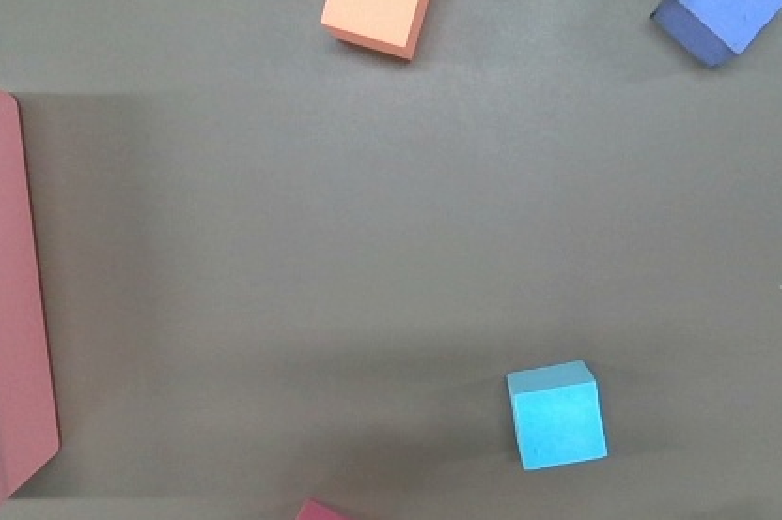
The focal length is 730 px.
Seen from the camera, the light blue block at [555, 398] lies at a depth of 52.7 centimetres.
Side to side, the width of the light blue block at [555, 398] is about 6.2 centimetres.
